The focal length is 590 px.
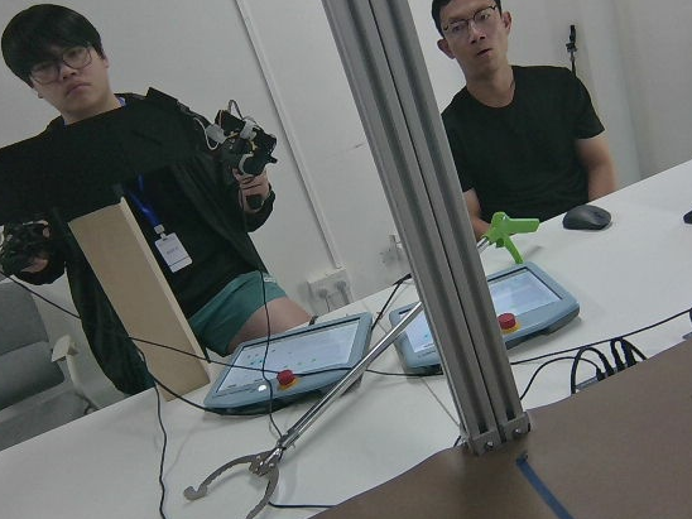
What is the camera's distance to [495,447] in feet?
1.942

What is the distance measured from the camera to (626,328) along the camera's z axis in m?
0.881

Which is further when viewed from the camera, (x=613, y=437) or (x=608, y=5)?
(x=608, y=5)

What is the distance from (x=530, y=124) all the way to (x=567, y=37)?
4.410ft

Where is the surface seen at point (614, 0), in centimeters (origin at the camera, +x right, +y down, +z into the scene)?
(108.2, -104.5, 233.6)

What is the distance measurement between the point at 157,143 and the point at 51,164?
17.8cm

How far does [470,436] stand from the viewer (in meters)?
0.586

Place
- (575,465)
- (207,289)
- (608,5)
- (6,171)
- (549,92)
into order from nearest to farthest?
(575,465)
(6,171)
(207,289)
(549,92)
(608,5)

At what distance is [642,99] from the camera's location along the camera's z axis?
7.878ft

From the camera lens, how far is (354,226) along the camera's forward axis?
2.705 meters

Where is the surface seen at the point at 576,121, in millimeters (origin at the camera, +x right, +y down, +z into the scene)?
(643, -385, 1622)

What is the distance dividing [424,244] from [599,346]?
47.8 centimetres

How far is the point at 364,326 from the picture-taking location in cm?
111.6

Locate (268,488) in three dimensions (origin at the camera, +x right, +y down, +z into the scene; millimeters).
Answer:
(-107, 315, 811)

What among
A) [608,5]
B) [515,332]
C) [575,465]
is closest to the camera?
[575,465]

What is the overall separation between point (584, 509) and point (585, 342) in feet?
1.416

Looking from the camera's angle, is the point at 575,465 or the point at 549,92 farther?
the point at 549,92

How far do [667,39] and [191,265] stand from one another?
1.941m

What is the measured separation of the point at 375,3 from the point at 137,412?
992mm

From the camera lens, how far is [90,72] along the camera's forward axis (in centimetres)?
136.1

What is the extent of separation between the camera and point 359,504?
23.29 inches

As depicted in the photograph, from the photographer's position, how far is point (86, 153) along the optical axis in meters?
1.031
